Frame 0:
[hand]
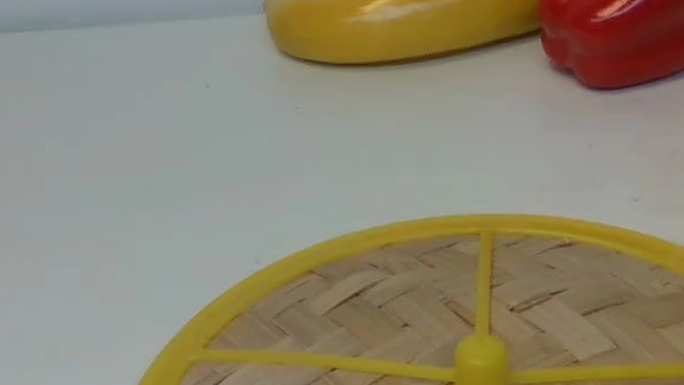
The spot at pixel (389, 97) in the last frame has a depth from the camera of 50.0 centimetres.
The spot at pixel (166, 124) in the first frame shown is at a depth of 50.0 centimetres.
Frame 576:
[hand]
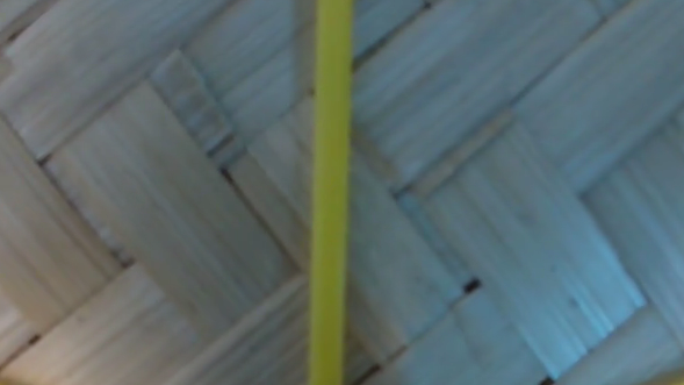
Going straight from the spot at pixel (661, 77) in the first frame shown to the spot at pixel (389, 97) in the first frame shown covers 12.3 centimetres.
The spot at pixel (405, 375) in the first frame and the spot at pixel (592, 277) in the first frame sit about 8.2 centimetres from each other.
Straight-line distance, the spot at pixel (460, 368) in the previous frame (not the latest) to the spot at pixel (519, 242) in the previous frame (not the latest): 9.7 centimetres.
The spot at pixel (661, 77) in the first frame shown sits 48.5 centimetres from the camera.
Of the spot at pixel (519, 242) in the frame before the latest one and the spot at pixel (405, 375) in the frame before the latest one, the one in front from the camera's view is the spot at pixel (405, 375) in the frame before the latest one.
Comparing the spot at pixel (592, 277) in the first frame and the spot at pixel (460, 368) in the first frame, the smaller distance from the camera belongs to the spot at pixel (460, 368) in the first frame.
